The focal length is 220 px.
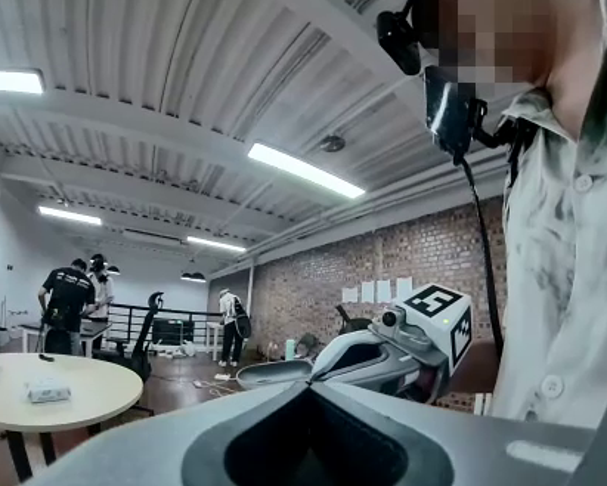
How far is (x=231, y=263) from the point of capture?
623.2cm

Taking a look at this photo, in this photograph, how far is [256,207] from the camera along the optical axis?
164.30 inches

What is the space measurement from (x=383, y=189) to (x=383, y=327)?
8.338ft

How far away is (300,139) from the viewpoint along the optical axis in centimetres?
240.5

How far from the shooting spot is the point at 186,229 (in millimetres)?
5214

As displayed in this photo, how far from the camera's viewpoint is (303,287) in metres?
4.214

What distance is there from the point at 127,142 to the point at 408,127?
322.7 cm

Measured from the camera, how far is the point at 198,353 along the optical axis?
15.187 feet

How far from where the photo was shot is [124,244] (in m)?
5.114

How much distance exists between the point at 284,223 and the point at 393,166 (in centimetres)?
250.5

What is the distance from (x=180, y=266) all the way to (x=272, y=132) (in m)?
5.057

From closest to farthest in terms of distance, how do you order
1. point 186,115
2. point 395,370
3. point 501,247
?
point 395,370 → point 501,247 → point 186,115

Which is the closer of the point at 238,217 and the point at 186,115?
the point at 186,115

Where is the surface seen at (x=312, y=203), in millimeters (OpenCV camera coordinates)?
(153, -697, 3873)

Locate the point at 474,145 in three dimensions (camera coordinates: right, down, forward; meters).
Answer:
(1.814, -1.100, 1.991)

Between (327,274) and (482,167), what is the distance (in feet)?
8.819

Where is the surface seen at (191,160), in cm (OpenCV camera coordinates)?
(-149.0, -114.1, 277.5)

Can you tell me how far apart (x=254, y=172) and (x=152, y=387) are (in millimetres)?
3121

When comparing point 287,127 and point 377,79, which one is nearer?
point 377,79

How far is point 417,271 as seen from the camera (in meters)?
2.458

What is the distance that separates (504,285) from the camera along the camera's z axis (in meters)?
1.668

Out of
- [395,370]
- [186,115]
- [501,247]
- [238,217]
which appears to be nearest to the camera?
[395,370]

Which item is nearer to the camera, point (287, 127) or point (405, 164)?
point (287, 127)
